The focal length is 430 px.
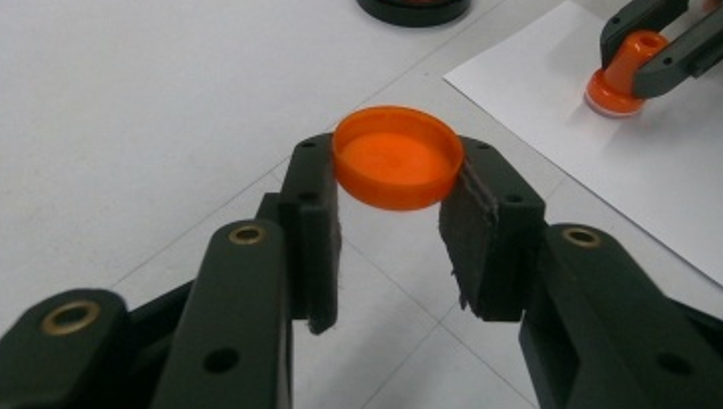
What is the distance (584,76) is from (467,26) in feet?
0.219

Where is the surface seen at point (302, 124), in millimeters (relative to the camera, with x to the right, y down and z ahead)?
(-27, -37, 198)

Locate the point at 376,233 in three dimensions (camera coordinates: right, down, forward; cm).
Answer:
(0.6, 1.1, 16.8)

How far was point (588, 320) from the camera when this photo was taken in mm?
61

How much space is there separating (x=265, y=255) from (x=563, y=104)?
18.4cm

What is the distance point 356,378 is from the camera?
139mm

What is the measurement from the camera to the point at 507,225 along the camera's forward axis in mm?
82

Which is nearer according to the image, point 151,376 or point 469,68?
point 151,376

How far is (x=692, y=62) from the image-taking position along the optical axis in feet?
0.566

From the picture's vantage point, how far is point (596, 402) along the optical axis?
5.8 centimetres

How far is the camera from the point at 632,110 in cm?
19.7

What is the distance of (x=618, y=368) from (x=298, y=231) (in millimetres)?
55

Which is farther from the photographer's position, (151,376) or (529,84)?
(529,84)

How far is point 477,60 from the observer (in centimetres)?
22.3

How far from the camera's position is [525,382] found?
0.138 metres

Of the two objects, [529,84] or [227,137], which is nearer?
[227,137]

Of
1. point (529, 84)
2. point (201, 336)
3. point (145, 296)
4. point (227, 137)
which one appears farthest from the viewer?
point (529, 84)

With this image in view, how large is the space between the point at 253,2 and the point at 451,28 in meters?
0.113

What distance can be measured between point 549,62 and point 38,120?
0.248m

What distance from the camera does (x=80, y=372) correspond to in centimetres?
5.1

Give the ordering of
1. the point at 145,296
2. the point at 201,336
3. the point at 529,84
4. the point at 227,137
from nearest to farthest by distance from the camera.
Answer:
the point at 201,336
the point at 145,296
the point at 227,137
the point at 529,84

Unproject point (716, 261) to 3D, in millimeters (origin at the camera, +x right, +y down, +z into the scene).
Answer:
(135, 22, 162)

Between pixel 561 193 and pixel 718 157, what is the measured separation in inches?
3.05
